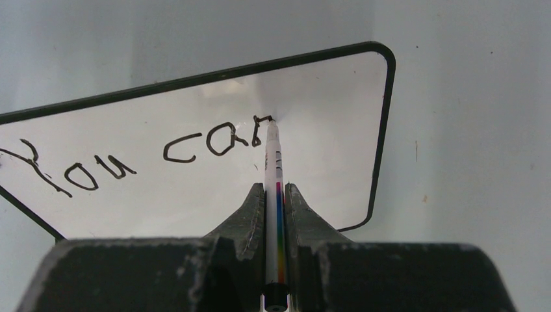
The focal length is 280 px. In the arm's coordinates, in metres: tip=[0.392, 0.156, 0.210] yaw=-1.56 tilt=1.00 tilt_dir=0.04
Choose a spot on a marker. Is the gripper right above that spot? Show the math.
Marker: pixel (276, 288)
Spot straight below the gripper: (284, 189)
Error right in the picture ≈ 0.003 m
Error up in the picture ≈ -0.030 m
Picture right, in the arm's axes = (cos(yaw), sin(yaw)) = (cos(-1.56), sin(-1.56)) = (0.011, -1.000)
Picture up, in the arm's axes = (-sin(yaw), cos(yaw)) = (1.000, 0.011)
Move = error right · picture right + error up · picture up = 0.003 · (0.011, -1.000) + (-0.030) · (1.000, 0.011) = (-0.030, -0.003) m
Target = tip + move = (0.392, 0.156) + (-0.030, -0.003) = (0.362, 0.153) m
Distance to move = √((-0.030)² + (-0.003)²) = 0.030 m
Lined up (within 0.02 m)? 0.030 ≥ 0.02, so no
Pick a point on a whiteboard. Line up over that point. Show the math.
Whiteboard: pixel (132, 162)
Spot straight below the gripper: (284, 189)
Error right in the picture ≈ -0.109 m
Error up in the picture ≈ 0.019 m
Picture right, in the arm's axes = (cos(yaw), sin(yaw)) = (cos(-1.56), sin(-1.56)) = (0.011, -1.000)
Picture up, in the arm's axes = (-sin(yaw), cos(yaw)) = (1.000, 0.011)
Move = error right · picture right + error up · picture up = -0.109 · (0.011, -1.000) + 0.019 · (1.000, 0.011) = (0.018, 0.109) m
Target = tip + move = (0.392, 0.156) + (0.018, 0.109) = (0.410, 0.265) m
Distance to move = √(0.018² + 0.109²) = 0.110 m
Already lined up (within 0.02 m)? 0.110 ≥ 0.02, so no
